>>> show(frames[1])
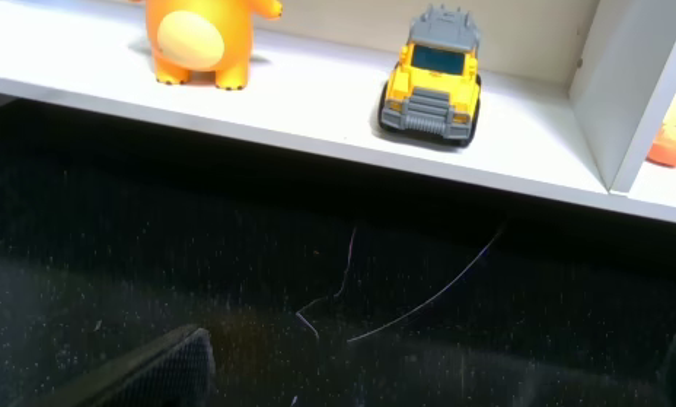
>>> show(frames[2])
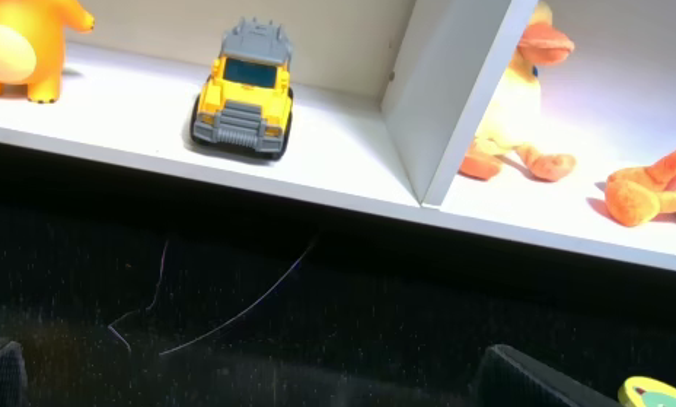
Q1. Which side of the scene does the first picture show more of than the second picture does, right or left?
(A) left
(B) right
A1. (A) left

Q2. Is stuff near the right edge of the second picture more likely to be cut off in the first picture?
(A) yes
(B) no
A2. (A) yes

